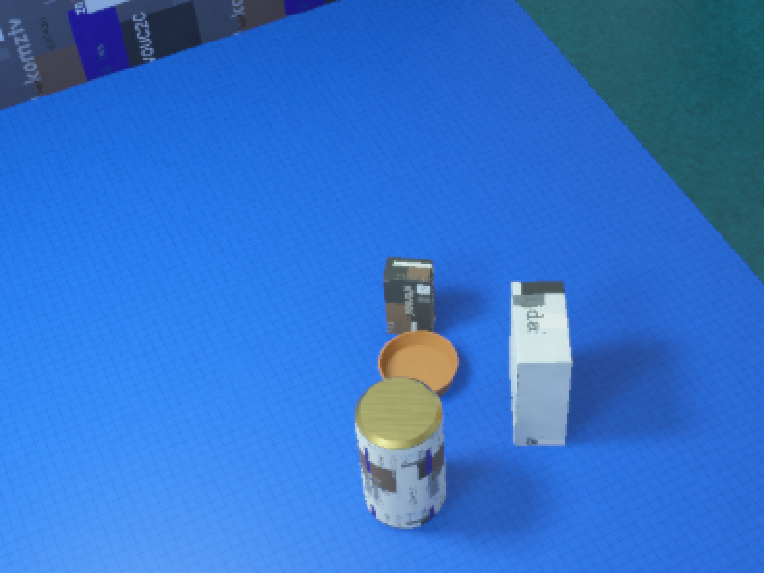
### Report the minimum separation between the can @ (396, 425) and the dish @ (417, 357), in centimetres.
5.6

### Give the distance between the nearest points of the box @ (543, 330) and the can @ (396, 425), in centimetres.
6.9

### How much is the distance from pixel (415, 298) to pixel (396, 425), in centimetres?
19.3

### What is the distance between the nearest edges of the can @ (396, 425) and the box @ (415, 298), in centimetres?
13.3

